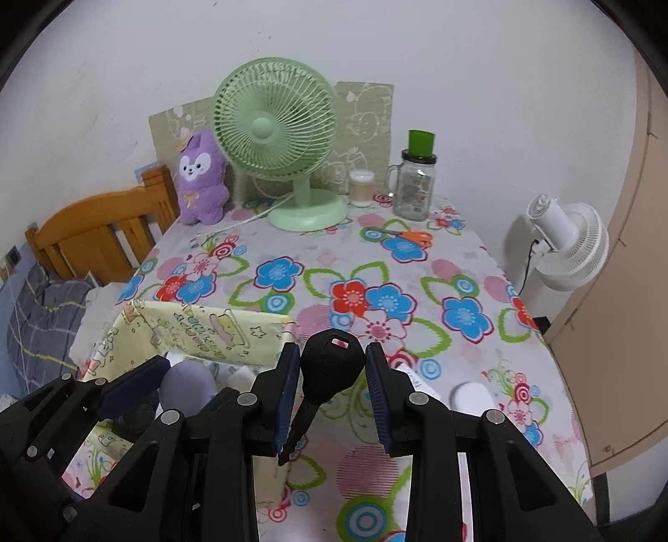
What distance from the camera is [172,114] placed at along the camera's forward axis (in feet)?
1.397

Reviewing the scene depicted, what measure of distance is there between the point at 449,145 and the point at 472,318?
452 millimetres

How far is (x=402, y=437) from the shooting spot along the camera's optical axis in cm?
6.4

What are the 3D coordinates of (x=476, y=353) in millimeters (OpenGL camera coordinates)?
(181, -85, -276)

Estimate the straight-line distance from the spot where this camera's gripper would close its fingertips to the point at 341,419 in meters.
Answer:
0.141

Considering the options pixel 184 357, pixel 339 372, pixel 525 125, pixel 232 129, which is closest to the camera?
pixel 339 372

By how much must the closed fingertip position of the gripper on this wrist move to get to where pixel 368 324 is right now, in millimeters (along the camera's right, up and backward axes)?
(45, -13, -189)

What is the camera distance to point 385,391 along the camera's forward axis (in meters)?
0.081

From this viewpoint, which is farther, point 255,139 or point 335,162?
point 335,162

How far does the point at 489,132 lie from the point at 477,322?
1.690ft

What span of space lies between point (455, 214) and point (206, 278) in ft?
1.767

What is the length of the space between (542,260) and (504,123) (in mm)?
399

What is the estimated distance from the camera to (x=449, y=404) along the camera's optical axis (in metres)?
0.234

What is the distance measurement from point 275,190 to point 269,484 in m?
0.606

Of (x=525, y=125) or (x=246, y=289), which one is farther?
(x=525, y=125)

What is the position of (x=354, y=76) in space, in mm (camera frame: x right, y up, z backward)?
(48, 447, -414)

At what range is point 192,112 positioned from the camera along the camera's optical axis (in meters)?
0.436

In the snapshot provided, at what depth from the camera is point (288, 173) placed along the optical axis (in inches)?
15.46

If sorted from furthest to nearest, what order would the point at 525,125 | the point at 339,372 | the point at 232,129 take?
the point at 525,125, the point at 232,129, the point at 339,372

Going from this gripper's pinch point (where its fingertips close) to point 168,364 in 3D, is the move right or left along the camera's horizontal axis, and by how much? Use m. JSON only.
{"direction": "left", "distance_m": 0.102}

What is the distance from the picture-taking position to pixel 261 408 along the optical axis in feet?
0.244

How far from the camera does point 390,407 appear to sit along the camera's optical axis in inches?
2.87

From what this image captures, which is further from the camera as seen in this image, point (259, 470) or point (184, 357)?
point (184, 357)

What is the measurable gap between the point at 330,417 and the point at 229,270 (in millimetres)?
286

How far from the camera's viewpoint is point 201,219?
1.691 ft

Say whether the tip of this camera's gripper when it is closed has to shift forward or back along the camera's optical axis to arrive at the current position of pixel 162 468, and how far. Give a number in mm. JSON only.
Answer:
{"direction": "back", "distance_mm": 87}

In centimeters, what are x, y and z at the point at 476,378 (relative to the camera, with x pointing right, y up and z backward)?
(16.9, -10.9, -25.2)
